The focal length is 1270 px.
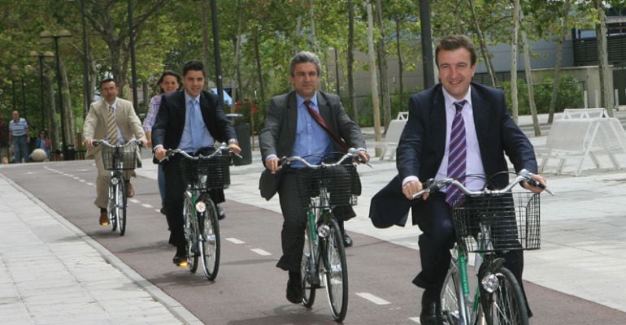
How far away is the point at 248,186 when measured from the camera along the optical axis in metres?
23.0

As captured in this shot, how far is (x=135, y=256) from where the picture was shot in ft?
41.2

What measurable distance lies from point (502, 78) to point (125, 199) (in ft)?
211

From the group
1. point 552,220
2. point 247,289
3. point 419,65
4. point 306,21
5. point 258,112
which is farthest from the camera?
point 419,65

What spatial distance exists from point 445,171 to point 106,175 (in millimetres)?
10084

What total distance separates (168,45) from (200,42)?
272 cm

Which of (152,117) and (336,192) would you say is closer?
(336,192)

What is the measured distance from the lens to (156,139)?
34.9 ft

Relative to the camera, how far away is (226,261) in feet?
38.5

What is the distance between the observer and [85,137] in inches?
569

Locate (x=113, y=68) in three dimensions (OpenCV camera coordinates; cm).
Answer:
(-754, -355, 4806)

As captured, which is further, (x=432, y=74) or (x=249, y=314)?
(x=432, y=74)

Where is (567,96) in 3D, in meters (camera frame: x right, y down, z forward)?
(11.93, -3.11, 59.72)

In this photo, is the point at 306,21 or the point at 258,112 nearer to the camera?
the point at 306,21

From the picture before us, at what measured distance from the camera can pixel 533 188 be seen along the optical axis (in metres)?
5.30

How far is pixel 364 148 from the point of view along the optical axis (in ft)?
26.9

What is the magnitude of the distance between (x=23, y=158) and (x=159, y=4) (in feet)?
27.2

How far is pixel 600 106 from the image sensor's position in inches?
2323

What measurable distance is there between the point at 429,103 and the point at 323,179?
6.56ft

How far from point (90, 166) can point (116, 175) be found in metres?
23.7

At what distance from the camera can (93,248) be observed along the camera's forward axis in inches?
525

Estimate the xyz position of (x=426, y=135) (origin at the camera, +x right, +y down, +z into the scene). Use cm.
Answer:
(53, -13, 592)

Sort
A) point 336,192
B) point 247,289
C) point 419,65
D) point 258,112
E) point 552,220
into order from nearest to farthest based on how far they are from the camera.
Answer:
1. point 336,192
2. point 247,289
3. point 552,220
4. point 258,112
5. point 419,65
